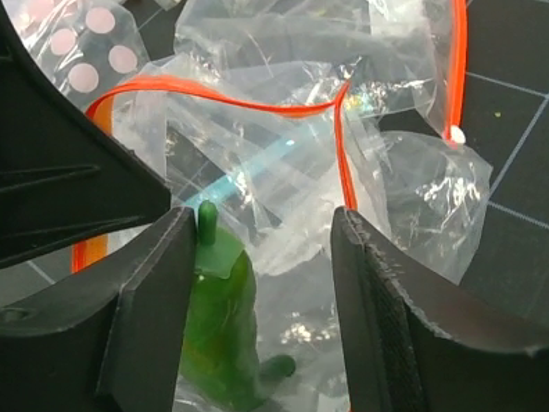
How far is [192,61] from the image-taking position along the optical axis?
42.7cm

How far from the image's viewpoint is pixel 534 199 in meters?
0.361

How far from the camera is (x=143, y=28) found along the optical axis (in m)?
0.581

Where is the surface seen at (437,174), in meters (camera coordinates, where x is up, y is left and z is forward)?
(0.020, -0.102, 0.339)

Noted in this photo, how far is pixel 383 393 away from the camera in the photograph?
9.1cm

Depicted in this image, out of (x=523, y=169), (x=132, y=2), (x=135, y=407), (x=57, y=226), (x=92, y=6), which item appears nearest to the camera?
(x=135, y=407)

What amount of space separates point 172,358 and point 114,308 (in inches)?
1.80

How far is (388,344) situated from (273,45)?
39.0cm

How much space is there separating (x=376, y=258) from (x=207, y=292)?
0.067 meters

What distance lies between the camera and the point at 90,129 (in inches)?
6.90

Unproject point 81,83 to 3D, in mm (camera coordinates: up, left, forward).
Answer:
(109, 172, 473)

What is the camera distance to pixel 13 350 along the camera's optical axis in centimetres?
4.9

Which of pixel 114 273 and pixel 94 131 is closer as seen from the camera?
pixel 114 273

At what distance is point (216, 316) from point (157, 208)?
0.057 m

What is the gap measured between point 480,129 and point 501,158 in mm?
31

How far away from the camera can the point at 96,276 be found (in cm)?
9.6

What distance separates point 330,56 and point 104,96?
27.7 cm

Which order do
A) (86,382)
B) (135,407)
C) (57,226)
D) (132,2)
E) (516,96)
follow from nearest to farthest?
(86,382) < (135,407) < (57,226) < (516,96) < (132,2)

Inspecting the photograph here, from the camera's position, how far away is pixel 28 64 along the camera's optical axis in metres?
0.151

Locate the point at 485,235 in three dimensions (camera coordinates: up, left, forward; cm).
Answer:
(-1.9, -13.8, 35.6)

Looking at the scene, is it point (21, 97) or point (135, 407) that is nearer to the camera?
point (135, 407)

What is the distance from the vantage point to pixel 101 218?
0.192 metres

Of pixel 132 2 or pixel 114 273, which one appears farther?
pixel 132 2
